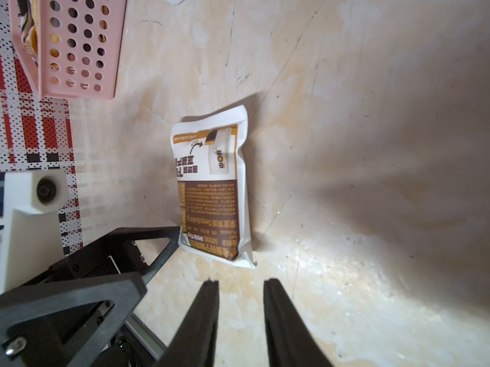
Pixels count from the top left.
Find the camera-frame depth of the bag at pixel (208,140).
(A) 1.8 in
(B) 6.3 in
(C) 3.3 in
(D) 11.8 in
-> (B) 6.3 in
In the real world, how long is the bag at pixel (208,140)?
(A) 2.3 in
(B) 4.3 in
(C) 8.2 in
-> (B) 4.3 in
